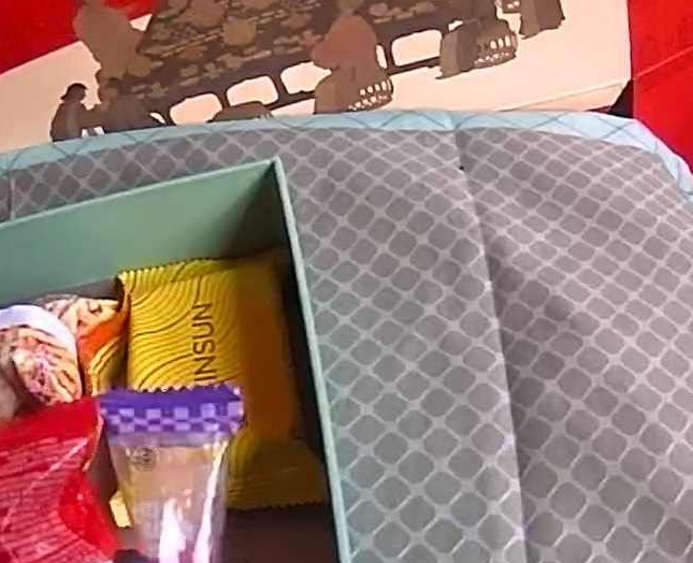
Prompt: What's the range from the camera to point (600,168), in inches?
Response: The camera is 14.1 inches from point (600,168).

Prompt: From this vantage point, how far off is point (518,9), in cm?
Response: It's roughly 38.3 centimetres from the lens.

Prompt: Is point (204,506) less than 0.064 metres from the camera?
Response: no

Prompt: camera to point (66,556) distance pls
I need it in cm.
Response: Its depth is about 22.4 centimetres.

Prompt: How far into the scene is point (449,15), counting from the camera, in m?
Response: Point (449,15) sits about 0.381 metres away.

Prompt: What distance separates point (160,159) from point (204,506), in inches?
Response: Somewhere around 10.4 inches.

